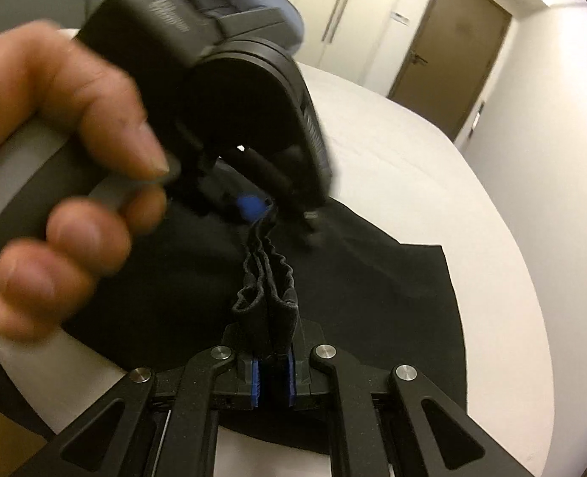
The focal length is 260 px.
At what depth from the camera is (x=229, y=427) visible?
108 millimetres

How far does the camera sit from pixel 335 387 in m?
0.067

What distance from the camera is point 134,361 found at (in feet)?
0.363

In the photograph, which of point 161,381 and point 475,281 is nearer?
point 161,381

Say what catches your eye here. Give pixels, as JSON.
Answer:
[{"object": "grey headboard", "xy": [2, 11]}, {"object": "white bed", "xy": [427, 172]}, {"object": "pants", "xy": [363, 291]}, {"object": "brown door", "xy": [452, 45]}]

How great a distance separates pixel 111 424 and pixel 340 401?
0.217 feet

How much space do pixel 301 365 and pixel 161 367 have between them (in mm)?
85

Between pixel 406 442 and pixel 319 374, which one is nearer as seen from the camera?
pixel 406 442

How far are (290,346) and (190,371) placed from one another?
0.036m

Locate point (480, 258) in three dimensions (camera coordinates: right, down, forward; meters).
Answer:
(0.281, 0.029, 0.317)

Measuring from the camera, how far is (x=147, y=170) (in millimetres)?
65

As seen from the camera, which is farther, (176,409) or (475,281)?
(475,281)

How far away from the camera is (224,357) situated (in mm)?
77

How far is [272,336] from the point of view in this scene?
8.3 cm

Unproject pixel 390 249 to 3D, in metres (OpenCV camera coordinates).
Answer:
(0.090, 0.010, 0.233)

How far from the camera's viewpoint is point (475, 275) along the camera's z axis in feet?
0.929

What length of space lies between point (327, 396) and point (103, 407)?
6.7 centimetres

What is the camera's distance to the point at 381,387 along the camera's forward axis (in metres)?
0.069
